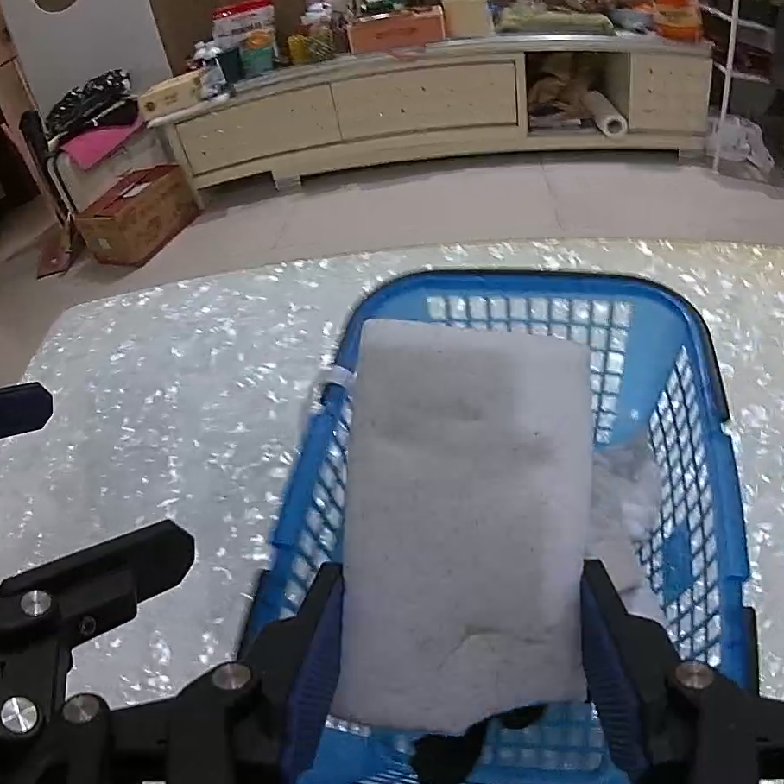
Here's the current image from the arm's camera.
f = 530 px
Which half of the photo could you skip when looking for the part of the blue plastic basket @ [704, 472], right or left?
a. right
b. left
b
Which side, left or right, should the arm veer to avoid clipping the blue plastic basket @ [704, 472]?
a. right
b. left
b
